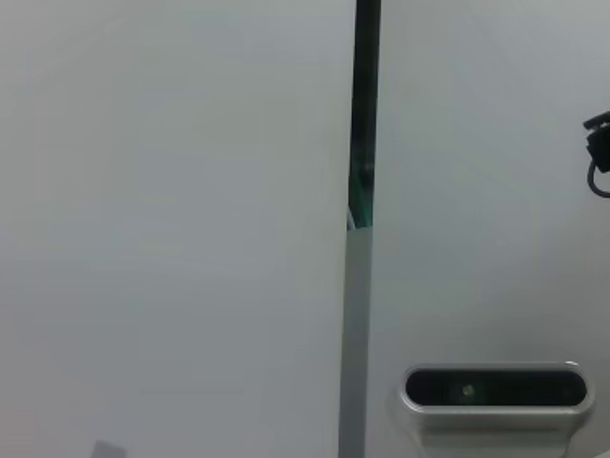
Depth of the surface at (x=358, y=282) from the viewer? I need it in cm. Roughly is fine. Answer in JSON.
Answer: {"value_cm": 131}
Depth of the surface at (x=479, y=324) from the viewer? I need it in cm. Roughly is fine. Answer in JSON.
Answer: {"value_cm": 128}
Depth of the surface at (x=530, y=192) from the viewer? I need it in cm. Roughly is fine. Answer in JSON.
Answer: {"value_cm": 134}
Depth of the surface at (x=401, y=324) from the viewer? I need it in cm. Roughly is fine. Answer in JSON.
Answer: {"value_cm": 128}
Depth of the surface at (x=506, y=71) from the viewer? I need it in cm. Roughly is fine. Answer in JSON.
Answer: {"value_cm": 140}
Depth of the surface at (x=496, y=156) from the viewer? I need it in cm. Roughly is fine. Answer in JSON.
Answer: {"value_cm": 136}
